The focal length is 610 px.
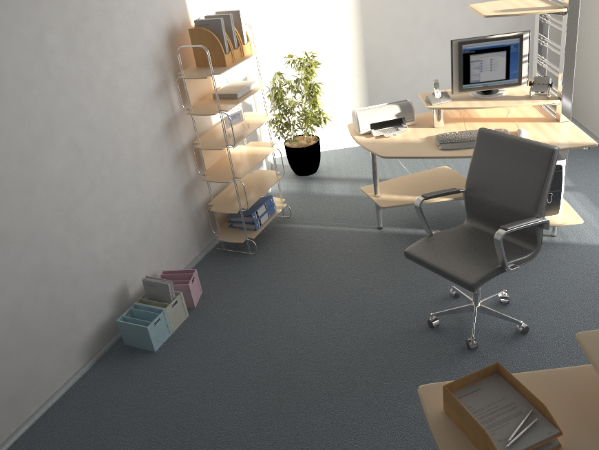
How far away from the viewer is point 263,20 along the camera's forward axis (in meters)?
5.57

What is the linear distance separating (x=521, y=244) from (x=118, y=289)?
245 cm

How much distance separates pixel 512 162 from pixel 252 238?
6.63 feet

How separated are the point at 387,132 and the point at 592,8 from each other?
241cm

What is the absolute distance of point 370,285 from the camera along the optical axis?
13.3 feet

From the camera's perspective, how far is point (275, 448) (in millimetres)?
2987

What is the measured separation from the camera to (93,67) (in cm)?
353

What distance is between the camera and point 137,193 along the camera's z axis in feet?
13.0

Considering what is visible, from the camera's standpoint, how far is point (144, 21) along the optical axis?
3865mm

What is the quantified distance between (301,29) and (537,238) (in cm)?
327

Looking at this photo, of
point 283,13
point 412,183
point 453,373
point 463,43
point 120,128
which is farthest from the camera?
point 283,13

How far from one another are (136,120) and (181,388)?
1.69m

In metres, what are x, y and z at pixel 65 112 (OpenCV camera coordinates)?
(-1.30, -0.62, 3.38)

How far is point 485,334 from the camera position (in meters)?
3.48

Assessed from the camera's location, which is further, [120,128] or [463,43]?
[463,43]

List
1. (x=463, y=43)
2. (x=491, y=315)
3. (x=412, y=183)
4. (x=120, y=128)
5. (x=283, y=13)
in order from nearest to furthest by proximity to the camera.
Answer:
(x=491, y=315)
(x=120, y=128)
(x=463, y=43)
(x=412, y=183)
(x=283, y=13)

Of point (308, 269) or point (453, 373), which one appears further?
point (308, 269)

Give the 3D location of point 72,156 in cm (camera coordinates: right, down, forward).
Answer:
(-129, -39, 346)

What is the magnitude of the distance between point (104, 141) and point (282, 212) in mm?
1836

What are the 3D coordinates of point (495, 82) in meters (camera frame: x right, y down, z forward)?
(1.36, -0.99, 4.24)

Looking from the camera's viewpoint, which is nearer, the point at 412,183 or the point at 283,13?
the point at 412,183

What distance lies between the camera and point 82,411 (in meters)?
3.39

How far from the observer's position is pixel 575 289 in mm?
3725
